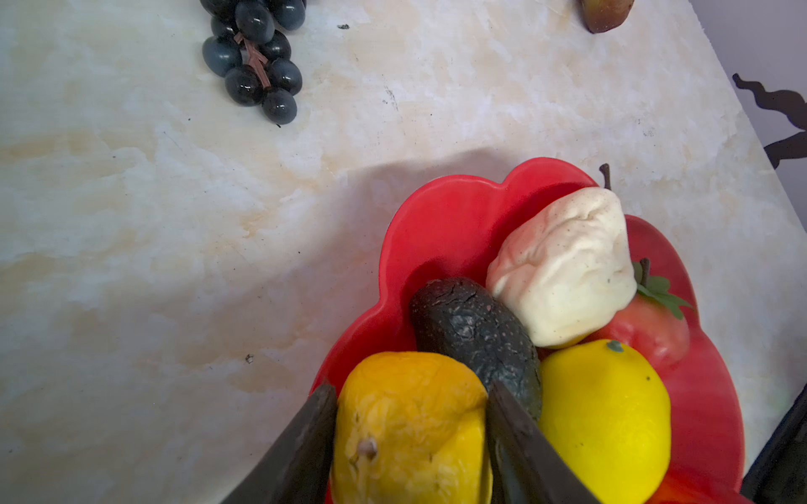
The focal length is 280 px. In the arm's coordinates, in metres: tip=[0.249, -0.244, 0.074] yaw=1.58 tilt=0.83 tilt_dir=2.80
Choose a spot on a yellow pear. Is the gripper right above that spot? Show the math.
Yellow pear: pixel (406, 427)
Spot straight below the gripper: (407, 401)
Error right in the image ≈ -0.007 m
Error up in the image ≈ -0.002 m
Image right, in the arm's axes = (cos(yaw), sin(yaw)) = (cos(1.58), sin(1.58)) = (-0.009, 1.000)
Image up, in the arm's axes = (-sin(yaw), cos(yaw)) = (-1.000, -0.009)
Move = error right · image right + error up · image up = -0.007 · (-0.009, 1.000) + (-0.002) · (-1.000, -0.009) = (0.002, -0.007) m
New position = tip + move = (0.249, -0.244) + (0.002, -0.007) = (0.251, -0.251) m
Length of the move = √(0.002² + (-0.007)²) = 0.007 m
Lined up (within 0.02 m)? 0.007 < 0.02, so yes
